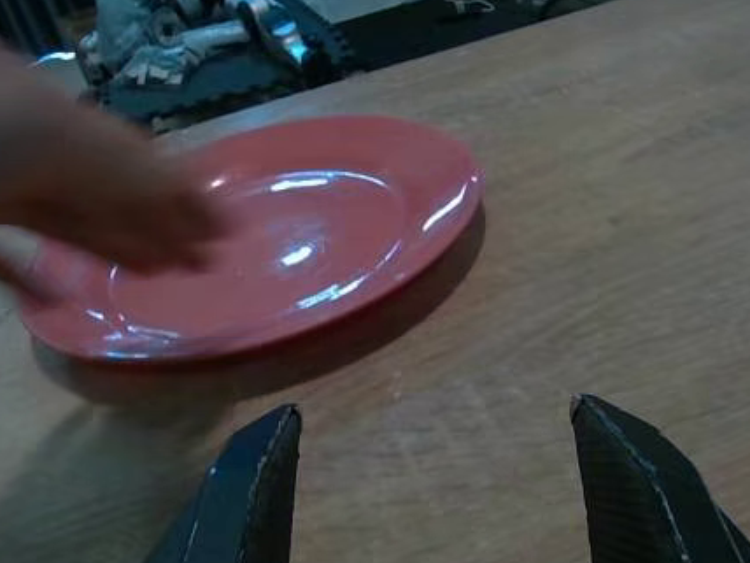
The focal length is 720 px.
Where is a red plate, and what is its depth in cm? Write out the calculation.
Pixel: (323, 258)
Endpoints: (22, 317), (478, 165)
Size in the image = sqrt((478 - 22)**2 + (317 - 165)**2) = 481 px
Actual size ~ 20.7 cm
Distance = focal length * actual size / size in the image = 720 * 20.7 / 481 = 31.0 cm
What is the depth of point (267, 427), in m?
0.097
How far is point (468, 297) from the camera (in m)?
0.277
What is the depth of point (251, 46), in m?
1.542
